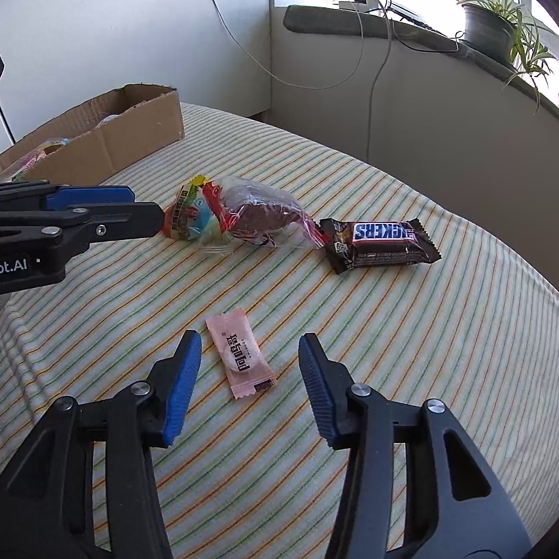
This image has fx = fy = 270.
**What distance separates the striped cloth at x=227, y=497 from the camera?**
It's roughly 88 mm from the lens.

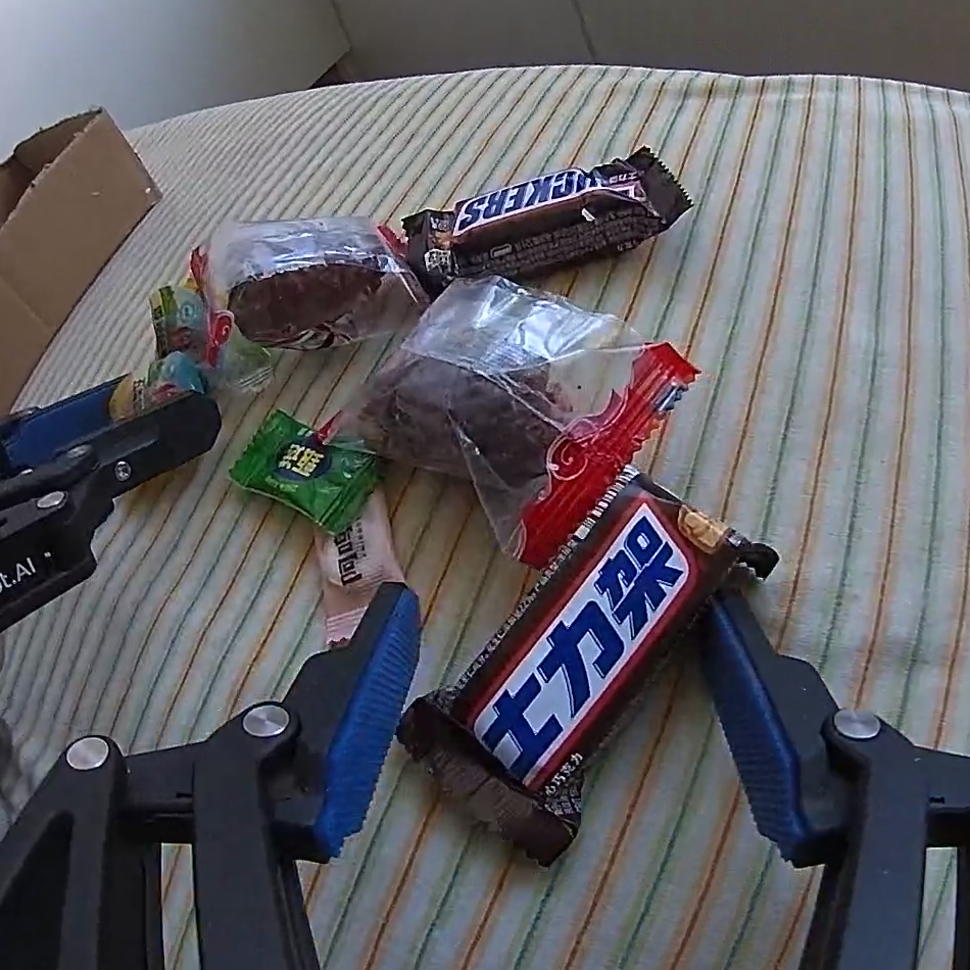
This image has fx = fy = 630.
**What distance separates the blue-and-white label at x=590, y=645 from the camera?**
It's roughly 105 mm from the lens.

